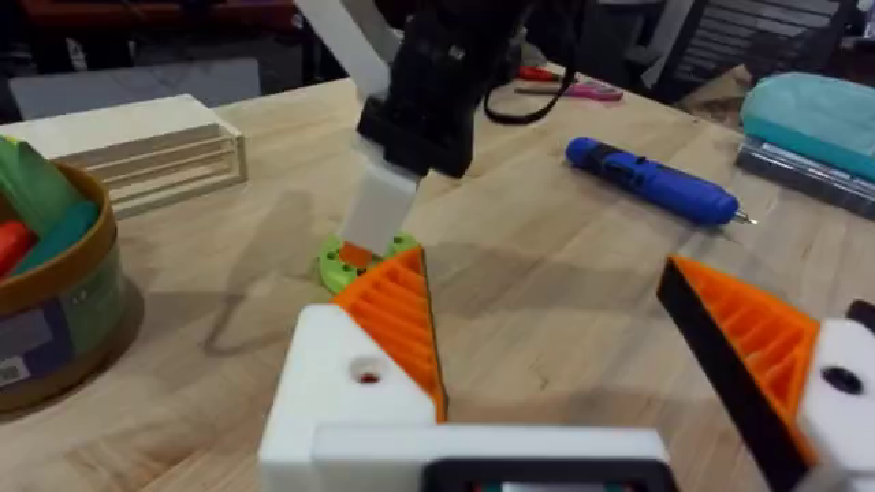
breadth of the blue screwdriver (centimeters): 4.3
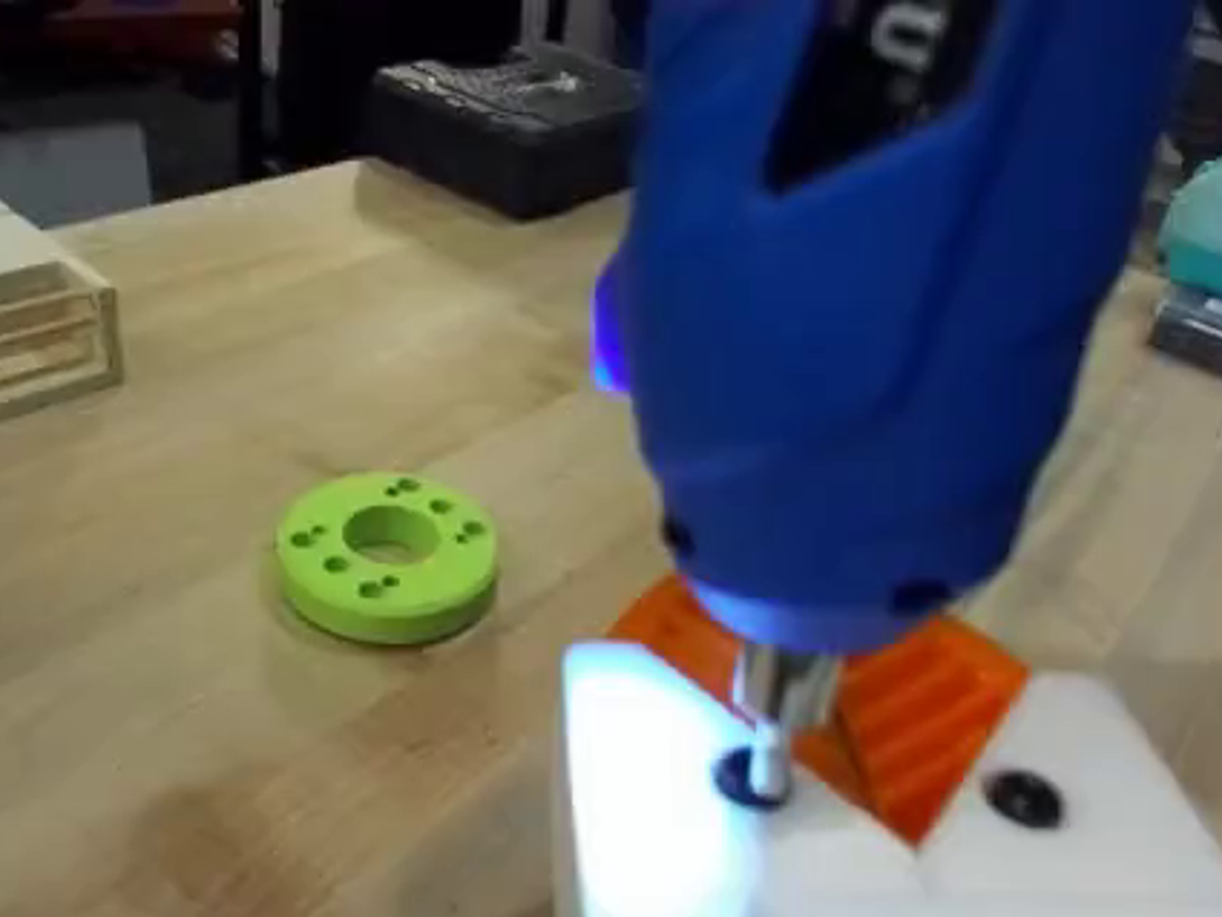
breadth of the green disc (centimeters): 8.3
